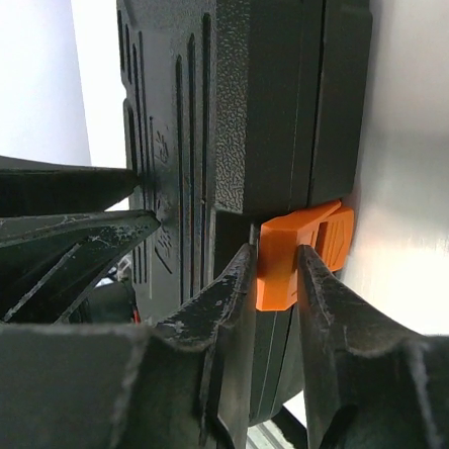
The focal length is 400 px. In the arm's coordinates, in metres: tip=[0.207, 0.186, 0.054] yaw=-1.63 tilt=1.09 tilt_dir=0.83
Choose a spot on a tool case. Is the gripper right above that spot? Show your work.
Tool case: pixel (244, 57)
Going straight down, the gripper lands at: (336, 234)
Offset right in the picture: about -0.001 m
Offset up in the picture: about 0.069 m
Picture right, in the arm's axes = (cos(yaw), sin(yaw)) = (cos(-1.63), sin(-1.63)) = (-0.059, -0.998)
Picture up, in the arm's axes = (-sin(yaw), cos(yaw)) = (0.998, -0.059)
Move = offset right * picture right + offset up * picture up = -0.001 * (-0.059, -0.998) + 0.069 * (0.998, -0.059) = (0.069, -0.003) m
Target = tip + move = (0.207, 0.186) + (0.069, -0.003) = (0.276, 0.183) m
Distance to move = sqrt(0.069^2 + (-0.003)^2) = 0.069 m
Lined up (within 0.02 m)? 0.069 >= 0.02, so no
